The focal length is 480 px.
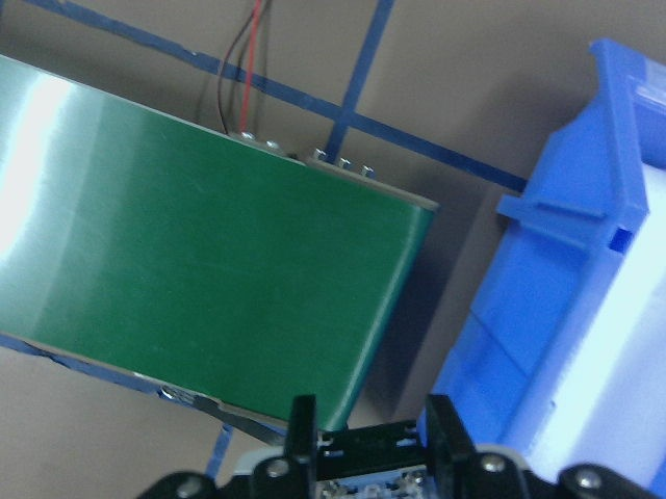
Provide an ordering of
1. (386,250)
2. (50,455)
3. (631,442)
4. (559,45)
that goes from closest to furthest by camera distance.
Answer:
(386,250) → (559,45) → (631,442) → (50,455)

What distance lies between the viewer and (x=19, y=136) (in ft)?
0.845

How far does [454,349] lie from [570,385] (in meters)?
0.083

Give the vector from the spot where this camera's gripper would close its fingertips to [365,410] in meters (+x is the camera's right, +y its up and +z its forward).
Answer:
(0.012, -0.065, 0.212)

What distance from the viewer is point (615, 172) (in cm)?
21.8

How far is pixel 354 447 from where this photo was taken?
14.9 centimetres

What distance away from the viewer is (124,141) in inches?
10.21

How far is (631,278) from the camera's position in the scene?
0.324 meters

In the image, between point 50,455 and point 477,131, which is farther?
point 50,455

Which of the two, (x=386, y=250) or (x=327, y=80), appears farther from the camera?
(x=327, y=80)

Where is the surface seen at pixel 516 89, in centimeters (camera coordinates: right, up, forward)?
(12.3, 10.9, 32.5)

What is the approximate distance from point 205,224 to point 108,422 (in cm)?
20.6

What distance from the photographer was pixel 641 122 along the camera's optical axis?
0.914 feet

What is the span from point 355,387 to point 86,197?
188 mm

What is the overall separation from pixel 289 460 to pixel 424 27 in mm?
289

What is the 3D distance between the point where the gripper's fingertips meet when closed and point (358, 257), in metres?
0.127

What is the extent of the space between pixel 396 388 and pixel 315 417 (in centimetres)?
23.5

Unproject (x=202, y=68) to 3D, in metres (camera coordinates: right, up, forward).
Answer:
(-0.087, 0.121, 0.319)

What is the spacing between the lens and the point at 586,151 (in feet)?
0.873

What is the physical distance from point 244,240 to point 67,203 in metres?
0.099

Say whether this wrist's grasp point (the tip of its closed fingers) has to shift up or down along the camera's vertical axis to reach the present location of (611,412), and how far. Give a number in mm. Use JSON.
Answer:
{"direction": "down", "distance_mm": 58}

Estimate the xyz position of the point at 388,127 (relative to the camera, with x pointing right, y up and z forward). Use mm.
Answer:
(37, 84, 329)

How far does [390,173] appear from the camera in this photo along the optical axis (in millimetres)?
335

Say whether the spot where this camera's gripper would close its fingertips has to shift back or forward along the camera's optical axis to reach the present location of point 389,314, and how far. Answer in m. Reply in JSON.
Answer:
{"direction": "forward", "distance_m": 0.124}

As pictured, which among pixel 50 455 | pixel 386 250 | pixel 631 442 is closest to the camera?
pixel 386 250

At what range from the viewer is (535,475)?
0.116 metres

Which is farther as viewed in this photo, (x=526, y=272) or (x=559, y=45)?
(x=559, y=45)
